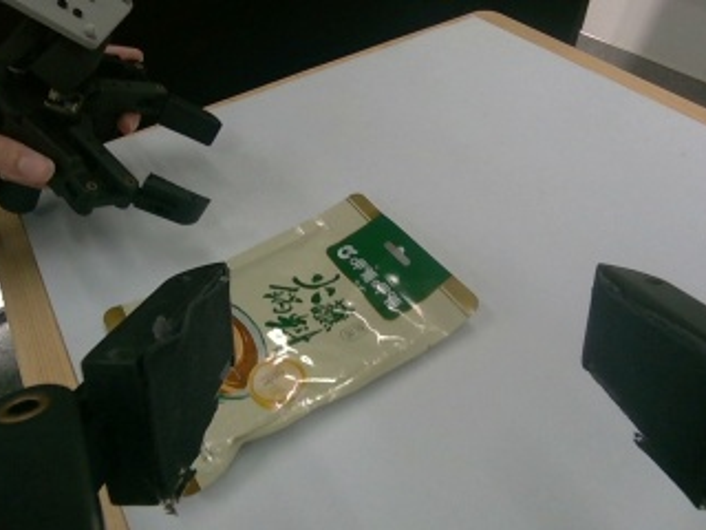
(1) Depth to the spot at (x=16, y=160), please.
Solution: roughly 25.7cm
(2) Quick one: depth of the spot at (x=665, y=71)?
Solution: roughly 152.3cm
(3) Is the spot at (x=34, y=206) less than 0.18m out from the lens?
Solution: no
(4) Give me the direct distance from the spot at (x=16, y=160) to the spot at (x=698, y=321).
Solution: roughly 30.3cm
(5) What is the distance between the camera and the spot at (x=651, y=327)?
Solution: roughly 7.4cm
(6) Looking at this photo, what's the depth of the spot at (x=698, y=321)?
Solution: roughly 7.0cm
